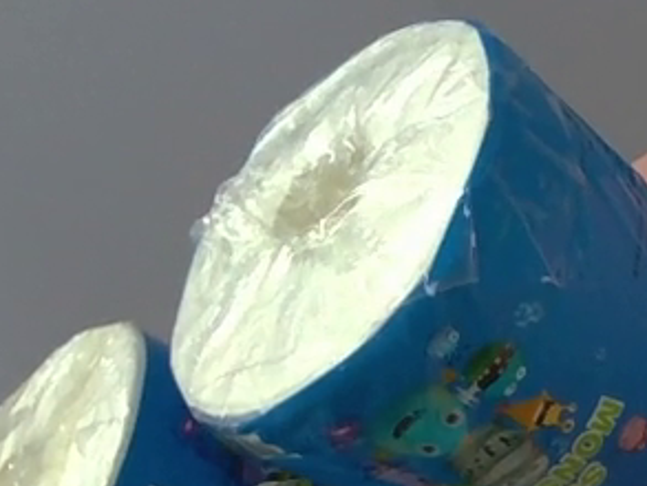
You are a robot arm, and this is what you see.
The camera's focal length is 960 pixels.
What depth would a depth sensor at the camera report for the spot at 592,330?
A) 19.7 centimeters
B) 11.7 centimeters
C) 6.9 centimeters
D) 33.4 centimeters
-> A)
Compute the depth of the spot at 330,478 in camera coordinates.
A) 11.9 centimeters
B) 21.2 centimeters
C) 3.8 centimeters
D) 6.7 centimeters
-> B)
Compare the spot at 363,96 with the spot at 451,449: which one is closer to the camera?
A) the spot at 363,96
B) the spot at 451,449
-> B)
